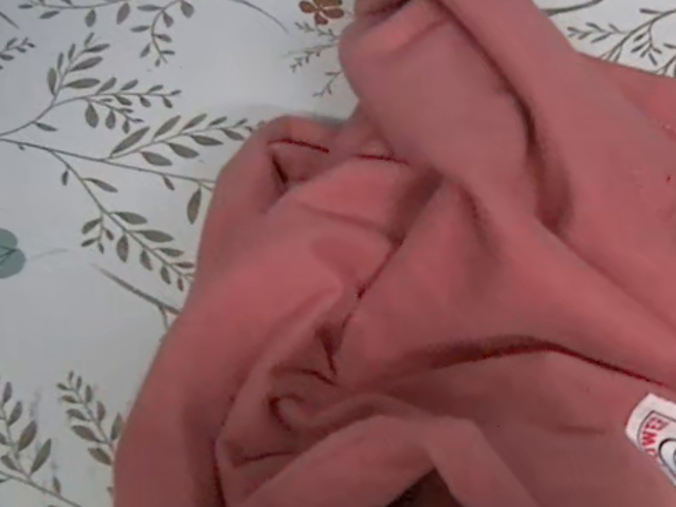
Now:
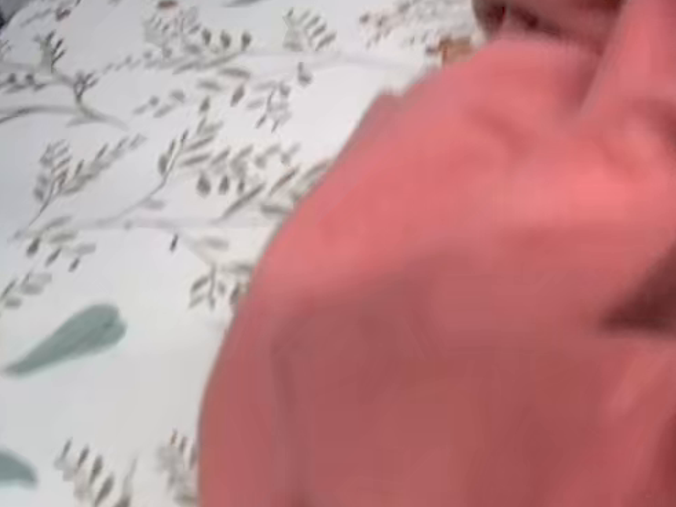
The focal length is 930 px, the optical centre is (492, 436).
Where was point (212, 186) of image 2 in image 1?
[100, 118]
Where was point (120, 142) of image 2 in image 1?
[9, 43]
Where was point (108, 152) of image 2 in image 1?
out of view
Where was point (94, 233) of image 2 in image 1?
out of view
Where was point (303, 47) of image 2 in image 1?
out of view
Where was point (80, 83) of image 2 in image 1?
out of view
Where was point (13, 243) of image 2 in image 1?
out of view
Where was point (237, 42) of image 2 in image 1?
out of view
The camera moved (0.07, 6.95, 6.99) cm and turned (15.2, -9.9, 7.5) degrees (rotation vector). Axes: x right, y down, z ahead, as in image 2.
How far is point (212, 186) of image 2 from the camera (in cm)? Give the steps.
Match in image 1: (100, 118)
Lens distortion: small, but non-square pixels can throw off triangulation
Depth ~ 26.8 cm
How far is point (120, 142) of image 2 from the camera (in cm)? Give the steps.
Match in image 1: (9, 43)
Lens distortion: small, but non-square pixels can throw off triangulation
Depth ~ 29.0 cm
